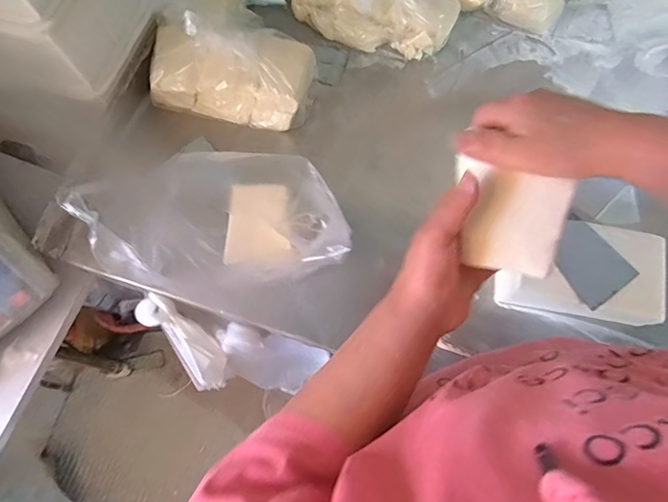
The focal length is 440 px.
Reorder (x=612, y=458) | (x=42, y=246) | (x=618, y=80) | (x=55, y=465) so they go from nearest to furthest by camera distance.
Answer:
1. (x=612, y=458)
2. (x=42, y=246)
3. (x=618, y=80)
4. (x=55, y=465)

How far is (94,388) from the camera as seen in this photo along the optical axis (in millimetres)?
1242

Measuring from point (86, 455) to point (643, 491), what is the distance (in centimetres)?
138.0

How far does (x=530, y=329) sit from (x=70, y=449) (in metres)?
1.236

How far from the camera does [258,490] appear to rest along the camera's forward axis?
0.899ft

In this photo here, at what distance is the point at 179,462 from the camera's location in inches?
48.61

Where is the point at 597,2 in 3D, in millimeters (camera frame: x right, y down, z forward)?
(460, -436, 768)

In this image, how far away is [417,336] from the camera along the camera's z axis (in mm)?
336

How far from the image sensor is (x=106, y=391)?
124.5 cm

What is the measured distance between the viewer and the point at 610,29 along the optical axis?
0.745 meters

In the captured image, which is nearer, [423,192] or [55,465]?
[423,192]

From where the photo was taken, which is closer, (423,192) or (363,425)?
(363,425)

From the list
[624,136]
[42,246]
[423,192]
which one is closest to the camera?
[624,136]

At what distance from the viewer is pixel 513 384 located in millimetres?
268

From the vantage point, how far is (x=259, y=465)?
0.953 ft

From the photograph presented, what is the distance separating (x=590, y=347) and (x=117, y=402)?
1243 mm

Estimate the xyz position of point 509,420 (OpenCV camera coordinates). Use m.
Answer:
(0.087, 0.084, 0.234)

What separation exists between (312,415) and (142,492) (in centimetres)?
114.4

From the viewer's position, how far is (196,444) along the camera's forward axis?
124.7cm

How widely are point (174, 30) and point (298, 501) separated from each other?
0.590 m

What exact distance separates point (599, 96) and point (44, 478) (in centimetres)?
154.3

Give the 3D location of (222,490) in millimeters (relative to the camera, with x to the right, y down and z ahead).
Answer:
(-68, 143, 278)

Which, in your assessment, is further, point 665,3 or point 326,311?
point 665,3
